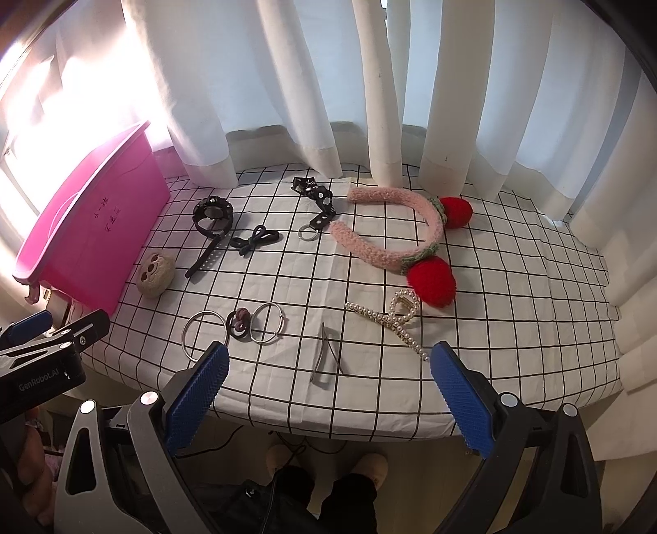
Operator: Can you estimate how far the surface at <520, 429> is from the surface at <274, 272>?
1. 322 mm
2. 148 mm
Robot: 1.
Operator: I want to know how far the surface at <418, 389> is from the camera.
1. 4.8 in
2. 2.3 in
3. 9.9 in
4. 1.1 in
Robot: 3.
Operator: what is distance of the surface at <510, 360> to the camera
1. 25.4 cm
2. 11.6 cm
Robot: 1.
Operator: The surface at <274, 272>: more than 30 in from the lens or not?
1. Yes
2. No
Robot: 2.
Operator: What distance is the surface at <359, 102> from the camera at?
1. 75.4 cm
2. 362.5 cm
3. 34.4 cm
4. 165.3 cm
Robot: 3.
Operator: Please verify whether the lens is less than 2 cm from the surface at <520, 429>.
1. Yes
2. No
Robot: 2.
